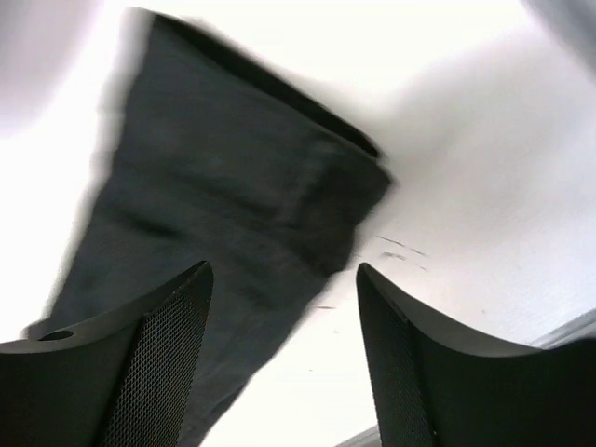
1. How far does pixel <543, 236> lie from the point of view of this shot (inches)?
Roughly 8.7 in.
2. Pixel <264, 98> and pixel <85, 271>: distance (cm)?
It's about 20.8 cm.
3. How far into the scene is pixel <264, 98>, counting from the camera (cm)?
Around 20.5 cm.
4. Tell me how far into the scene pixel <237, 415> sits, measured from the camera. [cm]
37.1 cm or so.
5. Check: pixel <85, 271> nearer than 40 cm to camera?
yes
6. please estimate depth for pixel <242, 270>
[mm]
About 263 mm.
